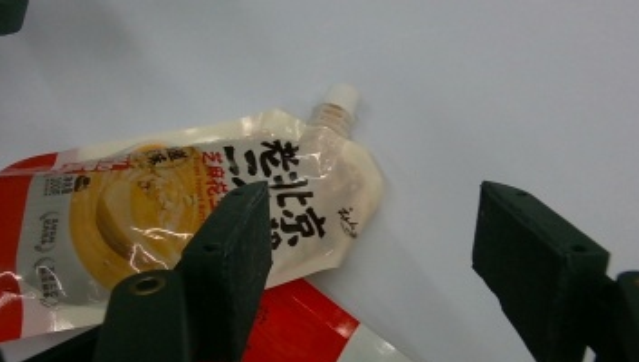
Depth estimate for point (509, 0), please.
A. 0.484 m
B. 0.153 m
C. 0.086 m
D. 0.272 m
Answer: D
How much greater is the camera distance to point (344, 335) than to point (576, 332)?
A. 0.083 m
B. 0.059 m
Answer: A
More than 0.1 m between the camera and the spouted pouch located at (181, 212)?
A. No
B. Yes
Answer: B
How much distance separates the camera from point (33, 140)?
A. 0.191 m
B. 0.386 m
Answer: A
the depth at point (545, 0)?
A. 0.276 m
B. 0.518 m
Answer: A
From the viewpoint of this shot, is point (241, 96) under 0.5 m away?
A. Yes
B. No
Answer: A
